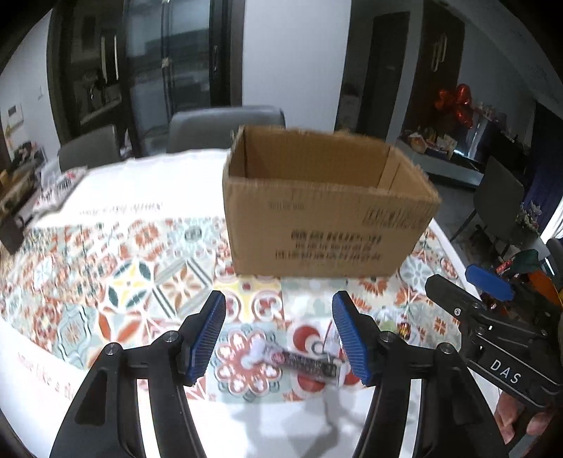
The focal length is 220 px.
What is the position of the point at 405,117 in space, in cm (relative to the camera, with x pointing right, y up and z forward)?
(138.9, 133.9, 179.9)

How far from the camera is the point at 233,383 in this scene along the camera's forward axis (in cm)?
19.0

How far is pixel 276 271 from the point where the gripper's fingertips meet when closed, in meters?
0.146

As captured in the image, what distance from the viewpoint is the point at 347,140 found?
0.913ft

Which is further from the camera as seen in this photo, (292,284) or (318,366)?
(292,284)

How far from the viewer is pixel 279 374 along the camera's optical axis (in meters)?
0.201

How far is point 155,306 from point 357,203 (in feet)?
0.886

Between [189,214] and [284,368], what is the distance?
0.300 meters

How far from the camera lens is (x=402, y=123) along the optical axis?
1.879 metres

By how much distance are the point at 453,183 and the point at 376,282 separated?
110.49 inches

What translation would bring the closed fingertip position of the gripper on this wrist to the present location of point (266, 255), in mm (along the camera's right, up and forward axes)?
(-14, 17, 117)

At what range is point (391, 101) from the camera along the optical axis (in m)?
1.993

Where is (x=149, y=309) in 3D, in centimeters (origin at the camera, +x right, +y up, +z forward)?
(-17.1, -9.2, 23.9)

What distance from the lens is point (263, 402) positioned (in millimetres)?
178

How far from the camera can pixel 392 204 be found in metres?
0.187

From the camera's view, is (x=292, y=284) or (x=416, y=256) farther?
(x=416, y=256)

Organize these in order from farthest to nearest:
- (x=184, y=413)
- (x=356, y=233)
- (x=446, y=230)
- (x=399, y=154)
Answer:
(x=446, y=230) > (x=399, y=154) > (x=356, y=233) > (x=184, y=413)

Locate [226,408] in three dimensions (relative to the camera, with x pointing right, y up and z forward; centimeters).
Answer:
(-5.5, -17.5, 17.0)

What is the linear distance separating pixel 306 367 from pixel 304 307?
0.082 m

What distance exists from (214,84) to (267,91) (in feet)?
1.123

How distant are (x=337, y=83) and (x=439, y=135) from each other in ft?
5.744

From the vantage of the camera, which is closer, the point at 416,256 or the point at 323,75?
the point at 416,256

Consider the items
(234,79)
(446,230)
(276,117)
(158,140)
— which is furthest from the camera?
(446,230)

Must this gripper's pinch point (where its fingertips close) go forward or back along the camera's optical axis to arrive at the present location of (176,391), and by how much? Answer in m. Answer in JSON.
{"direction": "back", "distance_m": 0.081}

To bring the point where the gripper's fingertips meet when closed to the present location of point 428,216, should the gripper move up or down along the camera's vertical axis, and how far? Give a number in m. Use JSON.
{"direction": "up", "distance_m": 0.060}

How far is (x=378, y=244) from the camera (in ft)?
0.761

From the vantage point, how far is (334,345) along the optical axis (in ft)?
0.709
